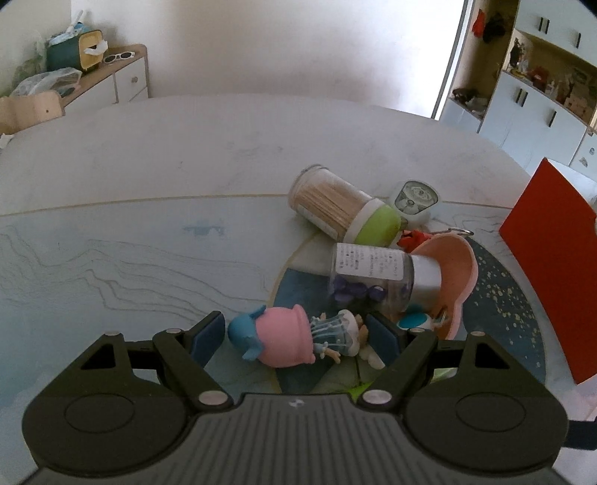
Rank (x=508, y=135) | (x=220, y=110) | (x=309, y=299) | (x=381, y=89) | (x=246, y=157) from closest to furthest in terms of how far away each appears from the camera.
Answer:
1. (x=309, y=299)
2. (x=246, y=157)
3. (x=220, y=110)
4. (x=381, y=89)
5. (x=508, y=135)

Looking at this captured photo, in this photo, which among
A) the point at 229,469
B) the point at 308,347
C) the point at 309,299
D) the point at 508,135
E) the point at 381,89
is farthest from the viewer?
the point at 508,135

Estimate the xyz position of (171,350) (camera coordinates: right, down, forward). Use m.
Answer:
(-0.044, 0.034, 0.078)

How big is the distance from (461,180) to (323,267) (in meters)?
0.27

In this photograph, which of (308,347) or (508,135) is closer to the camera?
(308,347)

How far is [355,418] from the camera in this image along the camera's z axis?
0.05 metres

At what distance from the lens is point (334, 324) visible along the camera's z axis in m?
0.13

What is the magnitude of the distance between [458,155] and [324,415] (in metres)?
0.46

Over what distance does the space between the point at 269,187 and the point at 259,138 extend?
0.354ft

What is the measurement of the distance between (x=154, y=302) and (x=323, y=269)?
0.380 ft

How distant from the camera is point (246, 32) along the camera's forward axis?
2.402 ft

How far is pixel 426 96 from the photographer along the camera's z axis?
1027mm

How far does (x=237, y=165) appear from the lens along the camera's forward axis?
26.9cm

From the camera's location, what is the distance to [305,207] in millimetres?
191

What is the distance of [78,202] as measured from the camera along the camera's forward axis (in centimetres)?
19.4

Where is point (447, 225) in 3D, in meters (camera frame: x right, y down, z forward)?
(0.145, -0.023, 0.247)

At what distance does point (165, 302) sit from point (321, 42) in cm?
105.5

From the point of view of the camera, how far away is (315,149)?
315 millimetres

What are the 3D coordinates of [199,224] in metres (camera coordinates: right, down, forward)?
(-0.082, -0.019, 0.203)

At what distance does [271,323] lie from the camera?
0.393 feet

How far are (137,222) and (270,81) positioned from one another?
944 mm

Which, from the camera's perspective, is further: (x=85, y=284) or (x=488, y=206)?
(x=488, y=206)

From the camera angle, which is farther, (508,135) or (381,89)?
(508,135)
